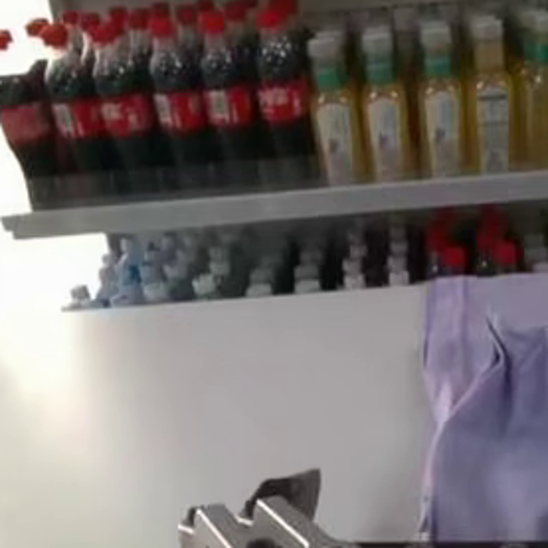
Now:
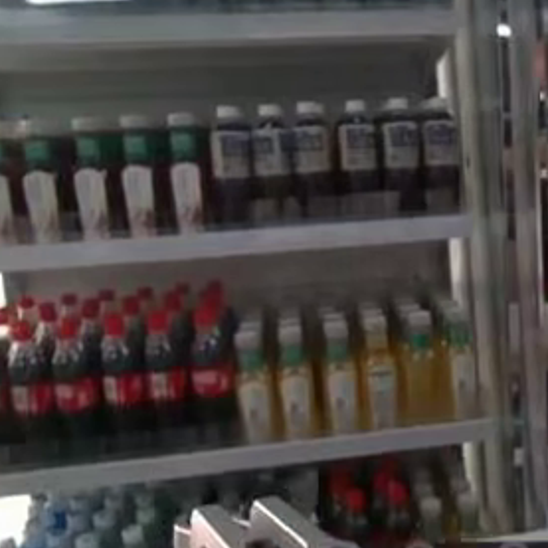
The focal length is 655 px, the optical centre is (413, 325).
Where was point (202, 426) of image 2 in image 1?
[275, 159]
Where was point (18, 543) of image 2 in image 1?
[92, 291]
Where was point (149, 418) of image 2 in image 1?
[212, 147]
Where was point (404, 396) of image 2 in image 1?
[522, 130]
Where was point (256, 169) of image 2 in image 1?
out of view
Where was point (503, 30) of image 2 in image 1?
out of view
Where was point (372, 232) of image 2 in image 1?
out of view
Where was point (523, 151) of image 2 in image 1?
out of view
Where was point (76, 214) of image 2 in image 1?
out of view
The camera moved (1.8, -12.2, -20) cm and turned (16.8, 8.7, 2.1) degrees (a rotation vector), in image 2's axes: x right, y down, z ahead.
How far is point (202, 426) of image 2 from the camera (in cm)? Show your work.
Match in image 1: (275, 159)
Lens distortion: small
Corrected for the turn = (275, 159) rotated by (-16.8, -8.7, -2.1) degrees = (169, 359)
Shift in y = 359 - 426 = -67 px
Pixels from centre = 359 - 325 = 34 px
Depth = (focal length * move down - pixels from centre * move ahead) / shift = (655 * (-12.2) - 34 * (-20)) / (-67) = (-7991 - (-680)) / (-67) = -7311 / (-67) = 109.1 cm
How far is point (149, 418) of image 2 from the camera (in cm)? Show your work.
Match in image 1: (212, 147)
Lens distortion: small
Corrected for the turn = (212, 147) rotated by (-16.8, -8.7, -2.1) degrees = (103, 348)
Shift in y = 348 - 418 = -70 px
Pixels from centre = 348 - 325 = 23 px
Depth = (focal length * move down - pixels from centre * move ahead) / shift = (655 * (-12.2) - 23 * (-20)) / (-70) = (-7991 - (-460)) / (-70) = -7531 / (-70) = 107.6 cm
